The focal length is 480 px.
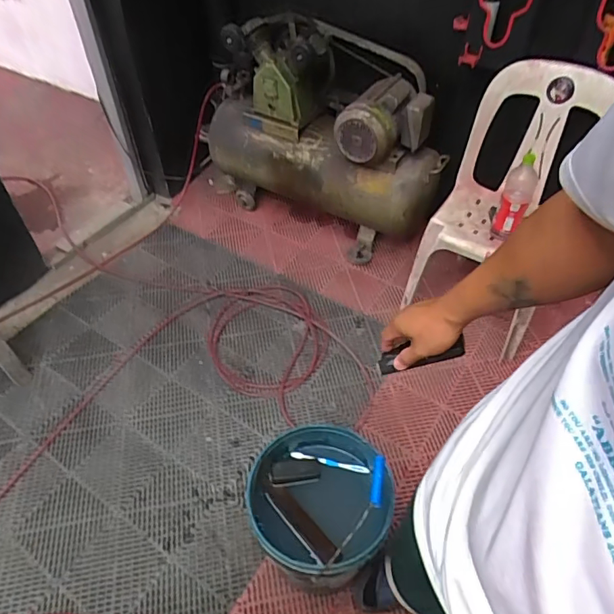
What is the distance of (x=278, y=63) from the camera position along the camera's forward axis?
185.9cm

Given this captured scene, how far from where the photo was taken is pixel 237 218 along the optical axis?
226.8 centimetres

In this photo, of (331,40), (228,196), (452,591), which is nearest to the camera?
(452,591)

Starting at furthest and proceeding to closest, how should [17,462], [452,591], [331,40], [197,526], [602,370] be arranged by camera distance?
[331,40], [17,462], [197,526], [452,591], [602,370]

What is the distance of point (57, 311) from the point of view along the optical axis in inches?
75.05

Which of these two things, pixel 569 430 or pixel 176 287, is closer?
pixel 569 430

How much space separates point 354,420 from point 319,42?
1385 millimetres

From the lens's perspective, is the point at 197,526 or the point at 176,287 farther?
the point at 176,287

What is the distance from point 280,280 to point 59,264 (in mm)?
1019

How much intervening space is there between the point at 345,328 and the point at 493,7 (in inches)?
44.03

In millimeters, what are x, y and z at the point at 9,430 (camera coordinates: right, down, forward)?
(-930, 386, 1511)

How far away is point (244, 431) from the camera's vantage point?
1.49 meters

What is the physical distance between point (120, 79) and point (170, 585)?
1.78 m

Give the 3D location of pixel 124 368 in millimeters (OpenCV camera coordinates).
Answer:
(-633, 212, 1670)

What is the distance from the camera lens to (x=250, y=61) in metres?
2.03

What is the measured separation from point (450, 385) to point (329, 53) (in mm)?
1353

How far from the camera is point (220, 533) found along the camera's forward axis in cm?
127.8

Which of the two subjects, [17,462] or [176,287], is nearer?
[17,462]

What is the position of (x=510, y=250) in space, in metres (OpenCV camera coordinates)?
(0.222, -0.061, 0.524)

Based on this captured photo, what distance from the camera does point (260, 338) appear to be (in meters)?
1.74

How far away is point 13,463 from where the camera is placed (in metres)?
1.43

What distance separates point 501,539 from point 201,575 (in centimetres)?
109.5

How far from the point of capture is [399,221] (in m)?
1.88
